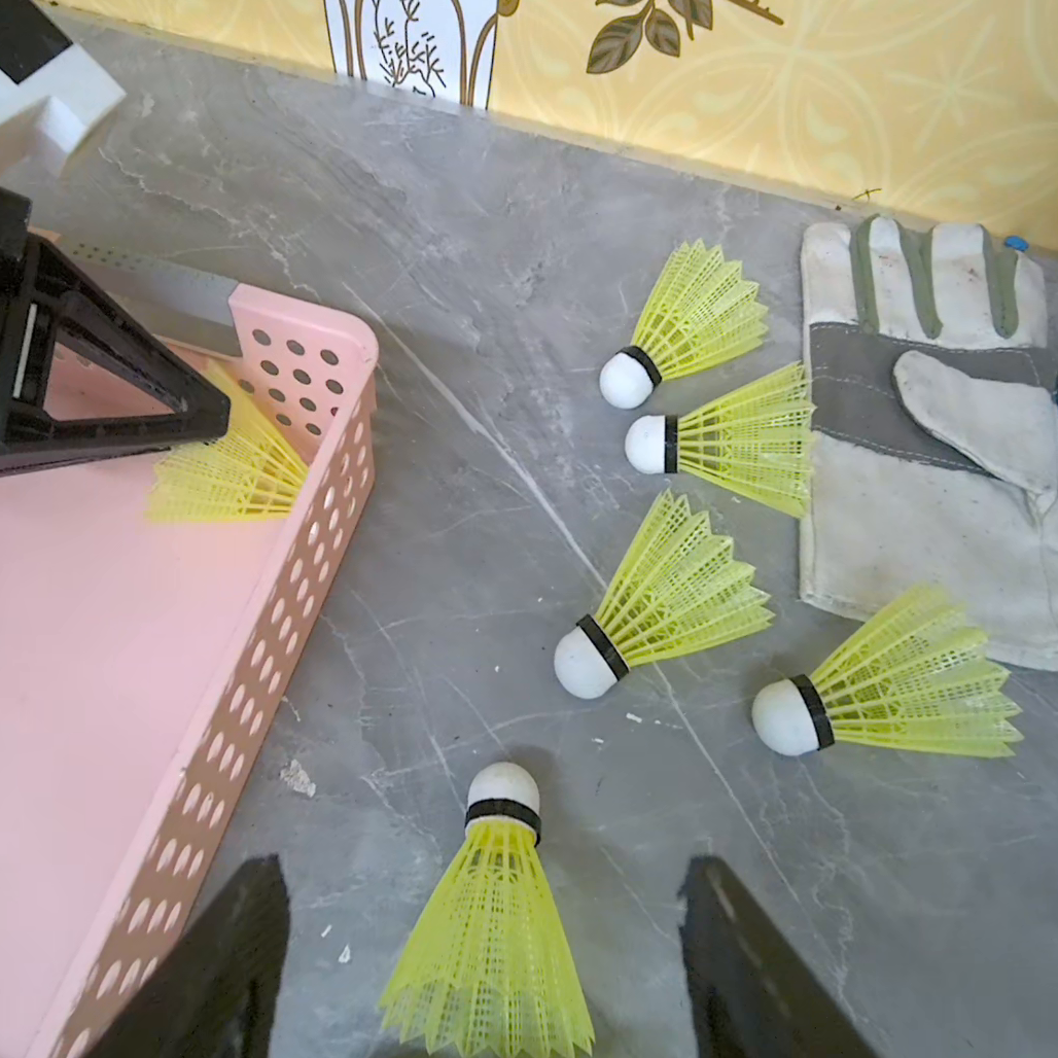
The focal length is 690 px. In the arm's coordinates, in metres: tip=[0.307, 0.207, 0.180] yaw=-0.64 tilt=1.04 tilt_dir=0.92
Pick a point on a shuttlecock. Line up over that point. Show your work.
Shuttlecock: pixel (491, 945)
Going straight down, the gripper lands at: (463, 948)
Gap right in the image ≈ 0.009 m
Gap up in the image ≈ 0.001 m
Image right, in the arm's axes = (cos(yaw), sin(yaw)) = (cos(-0.64), sin(-0.64)) = (0.802, -0.597)
Image up, in the arm's axes = (-sin(yaw), cos(yaw)) = (0.597, 0.802)
Move = gap right × image right + gap up × image up = 0.009 × (0.802, -0.597) + 0.001 × (0.597, 0.802) = (0.008, -0.005) m
Goal = tip + move = (0.307, 0.207) + (0.008, -0.005) = (0.315, 0.202) m
Distance to move = √(0.008² + (-0.005)²) = 0.009 m
Lined up to begin with (within 0.02 m)? 0.009 < 0.02, so yes
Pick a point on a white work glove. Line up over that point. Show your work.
White work glove: pixel (945, 477)
Going straight down, the gripper lands at: (463, 948)
Gap right in the image ≈ 0.235 m
Gap up in the image ≈ 0.190 m
Image right, in the arm's axes = (cos(yaw), sin(yaw)) = (cos(-0.64), sin(-0.64)) = (0.802, -0.597)
Image up, in the arm's axes = (-sin(yaw), cos(yaw)) = (0.597, 0.802)
Move = gap right × image right + gap up × image up = 0.235 × (0.802, -0.597) + 0.190 × (0.597, 0.802) = (0.302, 0.012) m
Goal = tip + move = (0.307, 0.207) + (0.302, 0.012) = (0.609, 0.219) m
Distance to move = √(0.302² + 0.012²) = 0.302 m
Lined up to begin with (within 0.02 m)? 0.302 ≥ 0.02, so no
